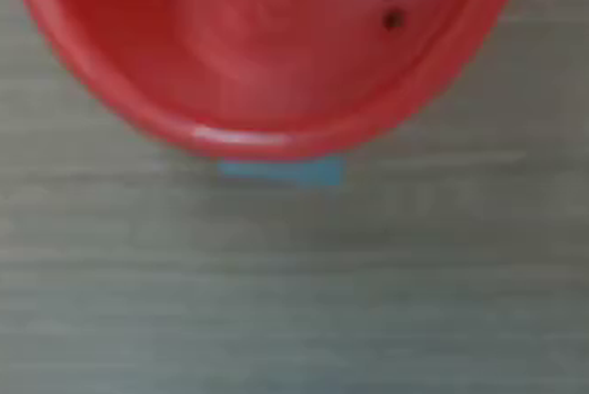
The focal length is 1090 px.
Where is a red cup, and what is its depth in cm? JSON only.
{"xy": [254, 36], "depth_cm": 26.8}
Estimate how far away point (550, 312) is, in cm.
28.0
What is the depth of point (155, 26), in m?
0.249
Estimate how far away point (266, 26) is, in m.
0.267
